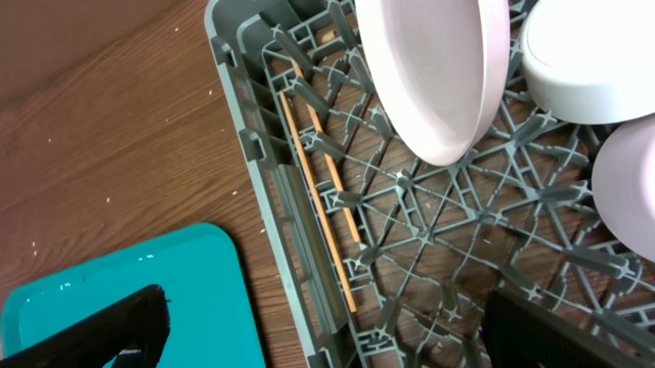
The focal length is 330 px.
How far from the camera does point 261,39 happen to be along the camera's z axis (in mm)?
360

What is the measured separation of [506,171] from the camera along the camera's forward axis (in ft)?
0.960

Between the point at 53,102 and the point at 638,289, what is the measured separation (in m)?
0.746

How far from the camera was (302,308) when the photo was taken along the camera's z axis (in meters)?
0.255

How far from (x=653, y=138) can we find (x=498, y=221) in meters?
0.120

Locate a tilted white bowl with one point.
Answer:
(435, 71)

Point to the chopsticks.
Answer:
(309,177)

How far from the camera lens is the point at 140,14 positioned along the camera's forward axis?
1.472 ft

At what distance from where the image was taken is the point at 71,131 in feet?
1.626

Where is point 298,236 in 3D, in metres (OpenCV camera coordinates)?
(-0.023, 0.049, 0.299)

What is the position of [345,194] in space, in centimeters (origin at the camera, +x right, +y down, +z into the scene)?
(2.0, 1.1, 31.7)

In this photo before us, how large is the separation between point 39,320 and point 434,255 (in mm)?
562

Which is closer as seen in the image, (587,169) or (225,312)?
(587,169)

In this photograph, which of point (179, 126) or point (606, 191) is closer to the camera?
point (606, 191)

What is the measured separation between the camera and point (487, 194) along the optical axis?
301 millimetres

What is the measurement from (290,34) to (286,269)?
226 millimetres

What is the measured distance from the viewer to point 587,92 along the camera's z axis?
0.216 meters

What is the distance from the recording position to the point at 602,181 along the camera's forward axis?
0.234 m

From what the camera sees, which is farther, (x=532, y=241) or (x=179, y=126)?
(x=179, y=126)
